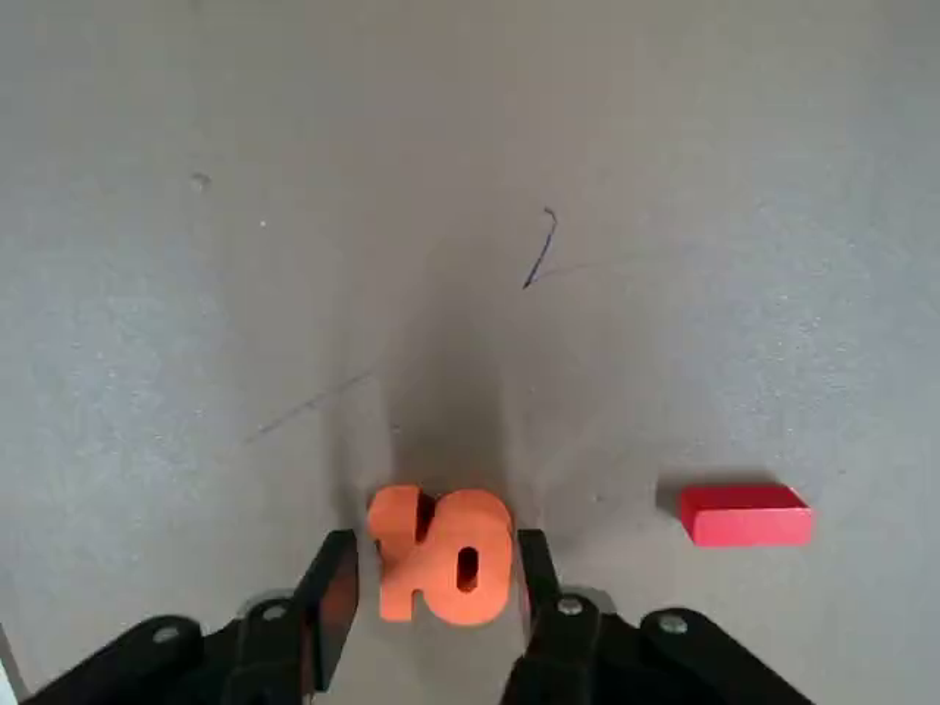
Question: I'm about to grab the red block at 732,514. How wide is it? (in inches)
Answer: 0.7 inches

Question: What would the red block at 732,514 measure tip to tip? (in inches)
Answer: 1.3 inches

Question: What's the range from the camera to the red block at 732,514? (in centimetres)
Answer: 15.3 centimetres

